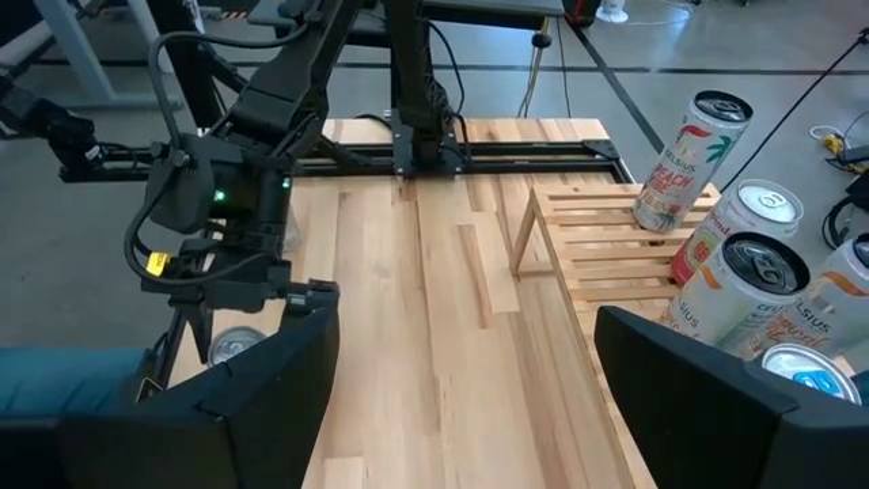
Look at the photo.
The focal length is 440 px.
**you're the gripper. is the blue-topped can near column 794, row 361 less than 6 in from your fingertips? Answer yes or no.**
No.

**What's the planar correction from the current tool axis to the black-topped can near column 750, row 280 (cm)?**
Right: 20 cm; down: 6 cm.

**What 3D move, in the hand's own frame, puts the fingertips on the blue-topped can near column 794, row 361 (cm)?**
Right: 22 cm; down: 11 cm; forward: 13 cm.

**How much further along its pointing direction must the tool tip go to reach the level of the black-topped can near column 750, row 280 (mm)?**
About 164 mm.

